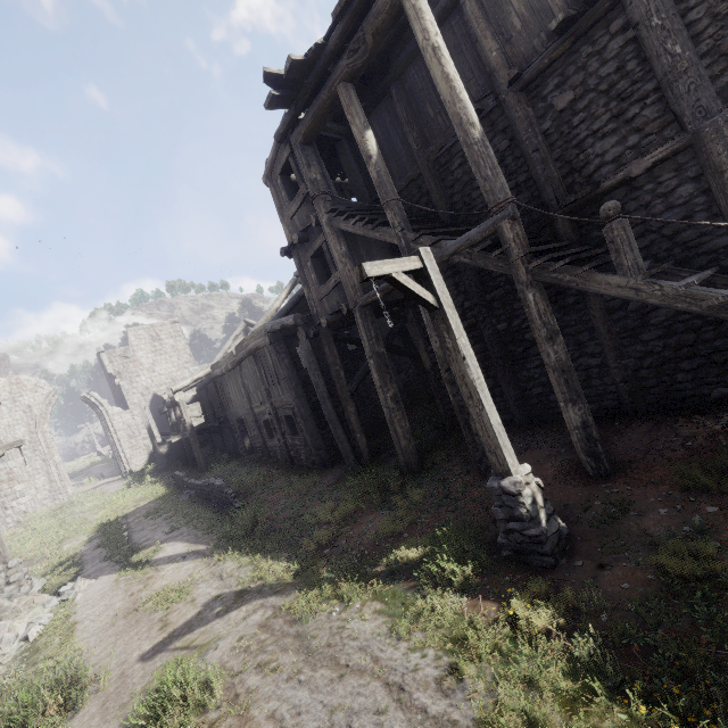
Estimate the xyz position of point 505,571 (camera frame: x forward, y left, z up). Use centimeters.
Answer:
(527, -205, -301)

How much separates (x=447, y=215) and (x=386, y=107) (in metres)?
3.76

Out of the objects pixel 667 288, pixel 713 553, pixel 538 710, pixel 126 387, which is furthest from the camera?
pixel 126 387

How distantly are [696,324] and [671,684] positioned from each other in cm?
610

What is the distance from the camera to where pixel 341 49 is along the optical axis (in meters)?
8.71

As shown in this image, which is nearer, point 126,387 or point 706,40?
point 706,40

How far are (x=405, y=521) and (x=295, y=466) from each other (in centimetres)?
819

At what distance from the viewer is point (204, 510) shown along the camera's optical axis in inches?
542

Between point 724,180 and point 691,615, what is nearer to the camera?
point 691,615

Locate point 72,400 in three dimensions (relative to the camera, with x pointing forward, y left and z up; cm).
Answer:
(7644, 6127, -776)

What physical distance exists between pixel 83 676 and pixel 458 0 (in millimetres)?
15142

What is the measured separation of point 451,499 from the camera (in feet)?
25.5

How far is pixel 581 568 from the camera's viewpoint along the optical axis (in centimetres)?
482

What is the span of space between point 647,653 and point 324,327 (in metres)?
9.46

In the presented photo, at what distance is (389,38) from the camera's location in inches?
359

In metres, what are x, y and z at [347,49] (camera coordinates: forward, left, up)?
(8.13, 0.37, 7.03)

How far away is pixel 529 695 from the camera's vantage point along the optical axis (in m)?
3.29

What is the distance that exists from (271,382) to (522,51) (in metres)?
12.7

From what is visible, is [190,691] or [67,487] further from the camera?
[67,487]

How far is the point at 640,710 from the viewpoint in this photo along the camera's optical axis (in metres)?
3.00

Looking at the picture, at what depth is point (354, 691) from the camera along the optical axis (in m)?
4.11

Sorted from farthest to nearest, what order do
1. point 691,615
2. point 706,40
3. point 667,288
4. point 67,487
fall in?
point 67,487
point 706,40
point 667,288
point 691,615

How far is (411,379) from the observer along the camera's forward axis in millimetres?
17453
